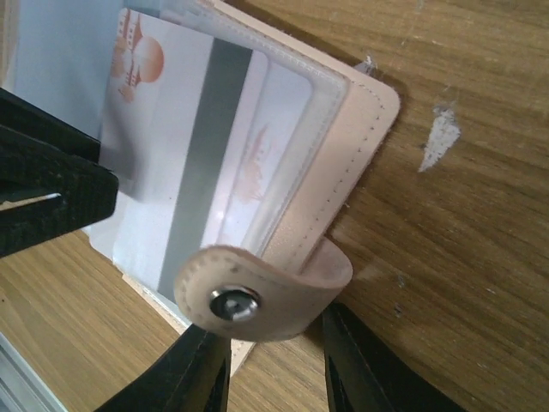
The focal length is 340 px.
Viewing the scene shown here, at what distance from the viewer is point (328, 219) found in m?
0.086

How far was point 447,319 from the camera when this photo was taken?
0.267 ft

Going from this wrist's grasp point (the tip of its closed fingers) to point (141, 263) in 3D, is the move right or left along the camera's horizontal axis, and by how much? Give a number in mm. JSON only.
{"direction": "left", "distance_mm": 49}

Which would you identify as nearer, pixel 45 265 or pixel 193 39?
pixel 193 39

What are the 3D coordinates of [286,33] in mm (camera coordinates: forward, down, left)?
(88, -46, -3)

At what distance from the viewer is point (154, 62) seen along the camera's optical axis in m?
0.102

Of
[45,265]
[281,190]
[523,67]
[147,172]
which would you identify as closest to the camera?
[523,67]

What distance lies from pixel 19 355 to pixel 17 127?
180 mm

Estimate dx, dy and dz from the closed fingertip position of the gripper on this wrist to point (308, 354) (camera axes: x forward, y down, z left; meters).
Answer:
(0.007, 0.013, -0.010)

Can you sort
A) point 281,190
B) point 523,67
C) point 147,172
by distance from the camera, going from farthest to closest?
point 147,172 > point 281,190 > point 523,67

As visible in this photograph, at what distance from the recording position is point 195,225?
0.106 metres

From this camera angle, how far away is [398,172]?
81 millimetres

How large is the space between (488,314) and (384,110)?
0.174 feet

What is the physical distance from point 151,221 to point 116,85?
47mm

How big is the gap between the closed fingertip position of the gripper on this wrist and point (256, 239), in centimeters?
2.4

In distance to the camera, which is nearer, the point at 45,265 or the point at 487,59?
the point at 487,59

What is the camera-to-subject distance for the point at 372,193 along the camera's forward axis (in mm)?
85

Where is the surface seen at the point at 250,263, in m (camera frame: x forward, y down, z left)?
(0.067, 0.011, 0.005)

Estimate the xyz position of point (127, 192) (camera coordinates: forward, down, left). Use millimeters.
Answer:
(117, -5, 52)

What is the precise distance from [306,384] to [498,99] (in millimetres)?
94

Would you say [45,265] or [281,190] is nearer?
[281,190]

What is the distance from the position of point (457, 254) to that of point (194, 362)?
2.47 inches

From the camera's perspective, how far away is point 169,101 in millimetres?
102

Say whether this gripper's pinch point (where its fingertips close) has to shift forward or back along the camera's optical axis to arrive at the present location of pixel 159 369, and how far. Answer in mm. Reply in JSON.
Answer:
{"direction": "back", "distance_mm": 35}

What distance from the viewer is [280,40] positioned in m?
0.084

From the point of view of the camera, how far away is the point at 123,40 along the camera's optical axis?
0.107 meters

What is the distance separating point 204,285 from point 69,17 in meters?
0.125
